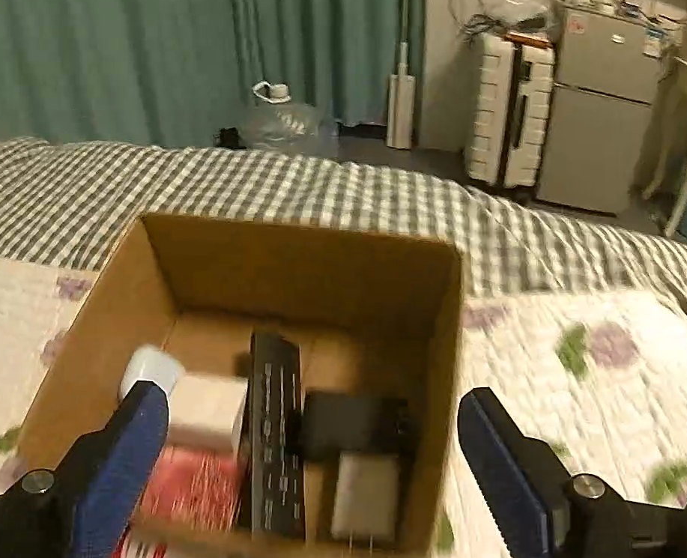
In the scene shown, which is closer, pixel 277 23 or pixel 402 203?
pixel 402 203

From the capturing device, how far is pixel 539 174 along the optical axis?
1.671 metres

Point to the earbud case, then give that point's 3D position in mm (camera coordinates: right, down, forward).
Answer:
(150, 366), at (-133, 62, 297)

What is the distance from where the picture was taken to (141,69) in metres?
1.422

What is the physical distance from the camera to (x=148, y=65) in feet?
4.758

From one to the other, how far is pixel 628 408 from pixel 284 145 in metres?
1.456

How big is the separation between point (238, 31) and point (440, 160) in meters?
1.157

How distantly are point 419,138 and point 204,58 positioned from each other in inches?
42.44

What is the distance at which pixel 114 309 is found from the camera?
0.280m

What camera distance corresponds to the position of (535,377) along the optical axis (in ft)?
1.063

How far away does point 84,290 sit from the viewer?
1.265 ft

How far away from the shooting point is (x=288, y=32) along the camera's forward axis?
197.9cm

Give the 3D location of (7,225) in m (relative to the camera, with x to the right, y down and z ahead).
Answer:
(-0.397, -0.061, 0.441)

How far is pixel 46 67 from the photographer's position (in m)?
1.029

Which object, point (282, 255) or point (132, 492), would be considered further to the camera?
point (282, 255)

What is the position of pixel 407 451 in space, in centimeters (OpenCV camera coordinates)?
(4.1, 10.7, 27.2)

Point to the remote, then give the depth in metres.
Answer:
(273, 436), 0.283 metres

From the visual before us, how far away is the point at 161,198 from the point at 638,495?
51.9cm

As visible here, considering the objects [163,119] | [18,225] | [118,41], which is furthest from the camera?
[163,119]
